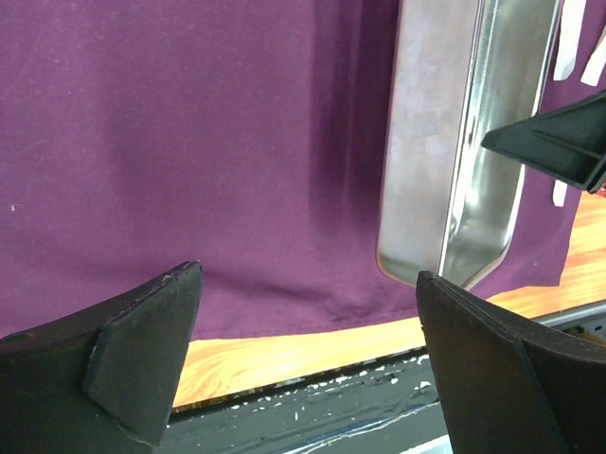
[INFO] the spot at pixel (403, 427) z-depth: 38.6 centimetres
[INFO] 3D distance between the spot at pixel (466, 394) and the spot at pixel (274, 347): 21.2 centimetres
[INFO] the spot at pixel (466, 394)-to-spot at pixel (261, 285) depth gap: 16.6 centimetres
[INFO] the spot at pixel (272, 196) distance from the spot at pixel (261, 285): 6.4 centimetres
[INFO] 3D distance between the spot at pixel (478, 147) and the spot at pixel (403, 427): 29.1 centimetres
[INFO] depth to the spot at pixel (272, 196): 25.5 centimetres
